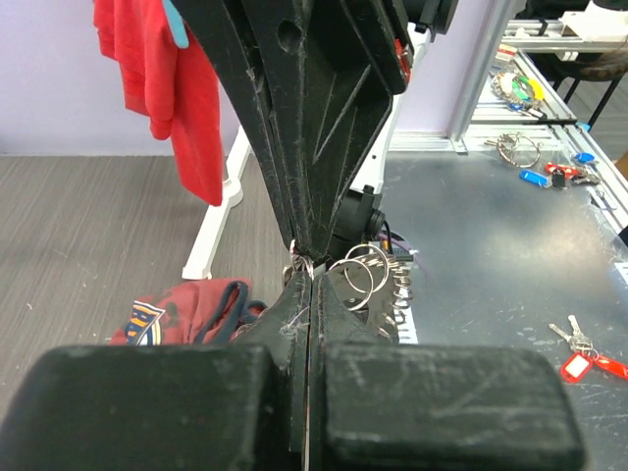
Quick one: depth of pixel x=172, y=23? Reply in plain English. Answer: Along the camera's viewing axis, pixel x=172, y=23 is 30.7 centimeters out.
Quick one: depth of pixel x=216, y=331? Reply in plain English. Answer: Along the camera's viewing axis, pixel x=216, y=331 is 46.1 centimeters out.
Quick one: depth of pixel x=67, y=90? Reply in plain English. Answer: Along the camera's viewing axis, pixel x=67, y=90 is 69.2 centimeters out.
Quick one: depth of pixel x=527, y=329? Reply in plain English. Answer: Along the camera's viewing axis, pixel x=527, y=329 is 51.7 centimeters out.
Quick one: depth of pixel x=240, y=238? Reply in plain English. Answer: Along the camera's viewing axis, pixel x=240, y=238 is 61.1 centimeters out.
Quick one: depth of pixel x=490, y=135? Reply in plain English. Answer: Along the camera's viewing axis, pixel x=490, y=135 is 79.1 centimeters out.
